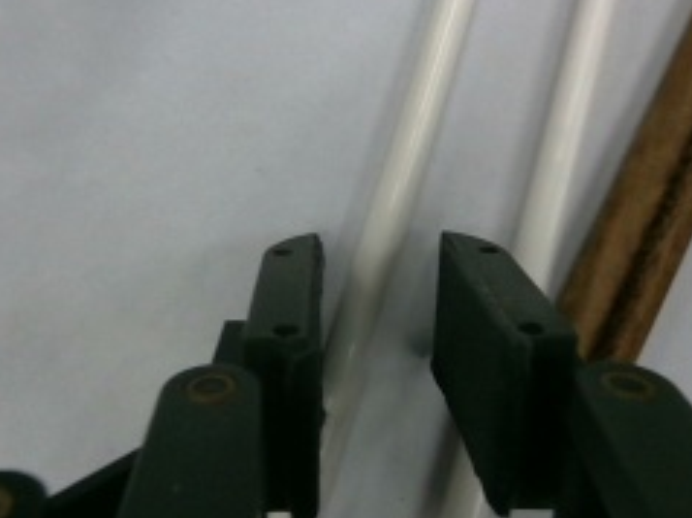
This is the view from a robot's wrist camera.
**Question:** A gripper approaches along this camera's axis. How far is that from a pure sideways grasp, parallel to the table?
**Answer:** roughly 82°

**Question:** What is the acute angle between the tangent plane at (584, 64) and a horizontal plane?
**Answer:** roughly 0°

